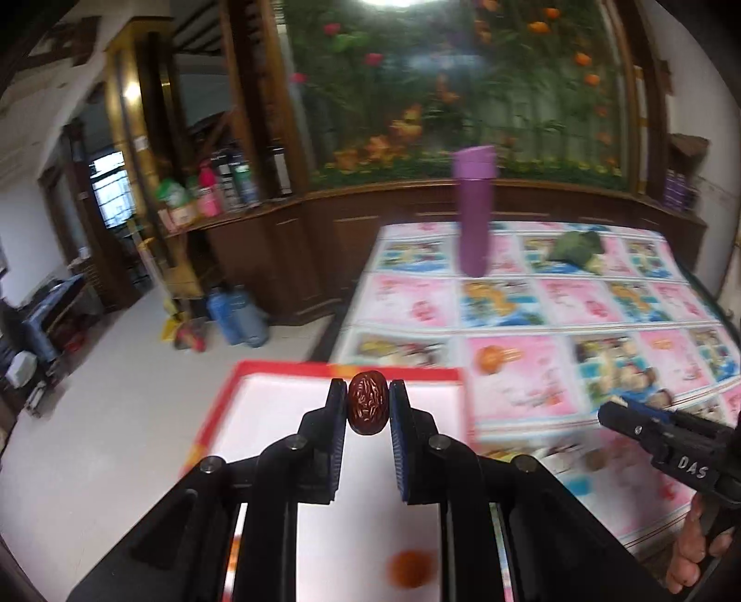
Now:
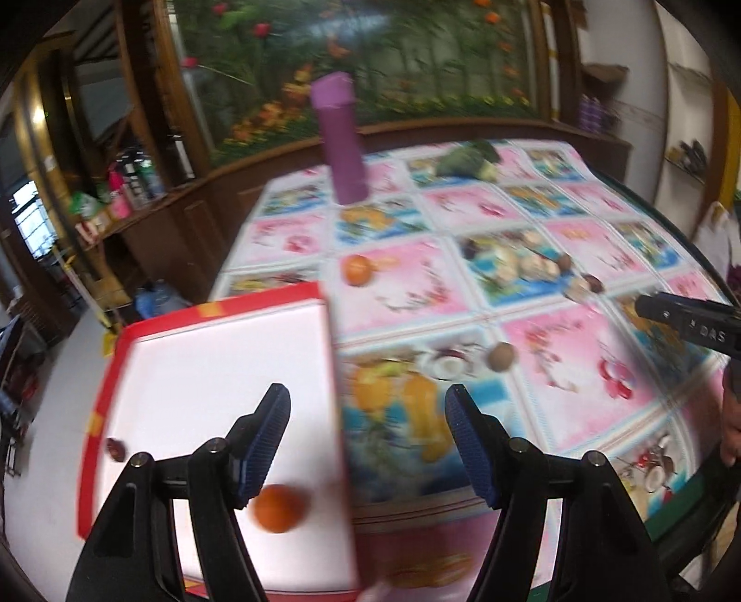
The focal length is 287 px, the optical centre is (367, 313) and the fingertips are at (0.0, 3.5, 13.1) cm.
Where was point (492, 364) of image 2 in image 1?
[588, 464]
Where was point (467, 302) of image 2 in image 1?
[575, 406]
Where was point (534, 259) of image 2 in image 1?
[629, 371]
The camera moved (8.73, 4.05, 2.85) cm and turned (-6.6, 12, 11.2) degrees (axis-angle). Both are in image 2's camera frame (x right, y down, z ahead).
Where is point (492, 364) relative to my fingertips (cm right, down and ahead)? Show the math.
Same point in image 1: (588, 464)
Lens distortion: too large to triangulate
Depth ≈ 20.0 cm
Right of the camera ≈ 9.5 cm
Down from the camera ≈ 3.9 cm
Offset = (right, down, depth) − fingertips = (9.5, 3.9, 20.0) − (0.0, 3.5, 13.1) = (9.5, 0.4, 6.9) cm
Would the fingertips close on that exact spot? no
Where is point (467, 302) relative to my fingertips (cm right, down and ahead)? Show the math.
Same point in image 1: (575, 406)
Lens distortion: too large to triangulate
Depth ≈ 26.1 cm
Right of the camera ≈ 9.5 cm
Down from the camera ≈ -1.1 cm
Offset = (right, down, depth) − fingertips = (9.5, -1.1, 26.1) − (0.0, 3.5, 13.1) = (9.5, -4.6, 13.0) cm
Would the fingertips close on that exact spot? no
